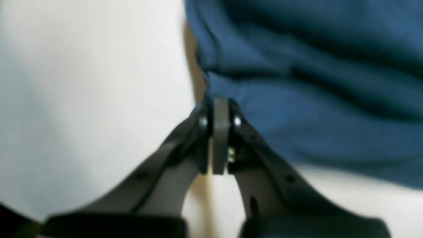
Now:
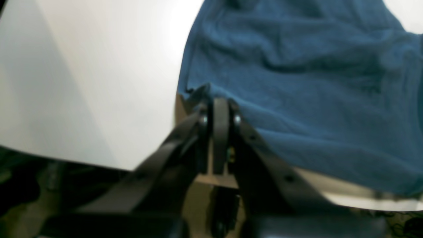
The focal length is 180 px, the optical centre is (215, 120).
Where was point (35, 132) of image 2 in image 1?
[23, 201]
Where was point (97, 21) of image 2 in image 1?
[86, 64]
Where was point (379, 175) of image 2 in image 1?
out of view
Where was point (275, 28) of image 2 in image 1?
[337, 63]
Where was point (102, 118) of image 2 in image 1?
[95, 187]
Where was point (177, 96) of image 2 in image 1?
hidden
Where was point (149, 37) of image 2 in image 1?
[152, 82]
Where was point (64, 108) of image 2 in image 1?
[52, 174]
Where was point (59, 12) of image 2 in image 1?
[41, 55]
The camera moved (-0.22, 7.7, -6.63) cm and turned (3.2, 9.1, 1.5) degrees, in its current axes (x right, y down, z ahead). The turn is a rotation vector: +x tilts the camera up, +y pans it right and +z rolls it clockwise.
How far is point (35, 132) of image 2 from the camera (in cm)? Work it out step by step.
Match in image 1: (23, 201)
Lens distortion: too large to triangulate
Depth ≈ 19.6 cm
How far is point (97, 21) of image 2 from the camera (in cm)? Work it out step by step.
Match in image 1: (86, 64)
Lens distortion: small
Without the rotation = (86, 64) rotated by (-3.2, -9.1, -1.5) degrees = (38, 72)
Disparity in x = 38 − 97 = -59 px
Pixels from centre = 38 − 215 = -177 px
Depth = (focal length × move right − pixels from centre × move ahead) / disparity = (180 × (-0.22) − (-177) × (-6.63)) / (-59) = (-39.6 − 1173.51) / (-59) = -1213.11 / (-59) = 20.6 cm
